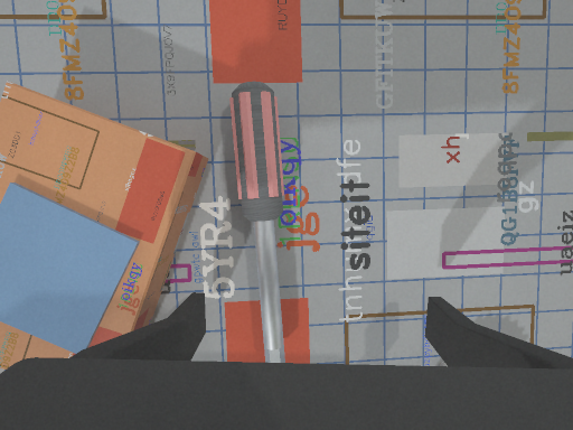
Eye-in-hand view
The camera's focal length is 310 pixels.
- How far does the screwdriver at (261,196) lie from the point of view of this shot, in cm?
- 12.6 cm
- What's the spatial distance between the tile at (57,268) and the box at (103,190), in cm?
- 3.3 cm
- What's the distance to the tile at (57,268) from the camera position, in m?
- 0.114 m
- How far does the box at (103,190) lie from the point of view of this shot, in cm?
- 11.5 cm
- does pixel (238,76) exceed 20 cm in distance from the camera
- No
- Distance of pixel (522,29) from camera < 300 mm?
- Yes
